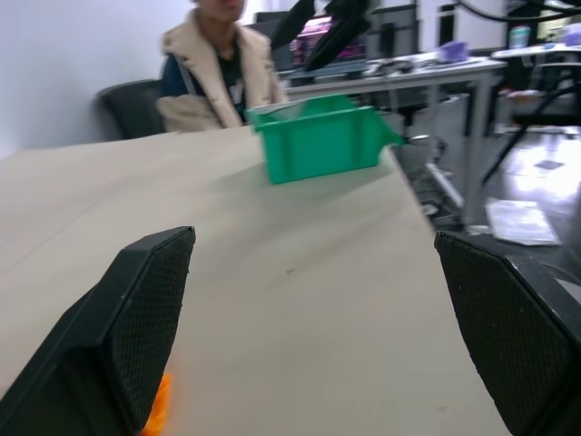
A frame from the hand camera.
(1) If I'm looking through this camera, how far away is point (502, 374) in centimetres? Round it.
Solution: about 7 cm
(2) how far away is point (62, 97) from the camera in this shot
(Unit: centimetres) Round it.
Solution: about 85 cm
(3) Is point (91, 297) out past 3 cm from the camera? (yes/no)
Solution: yes
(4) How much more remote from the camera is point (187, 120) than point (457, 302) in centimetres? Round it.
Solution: about 88 cm
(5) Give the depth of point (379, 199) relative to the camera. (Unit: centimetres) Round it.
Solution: about 39 cm
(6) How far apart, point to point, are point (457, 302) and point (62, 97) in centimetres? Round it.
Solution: about 101 cm
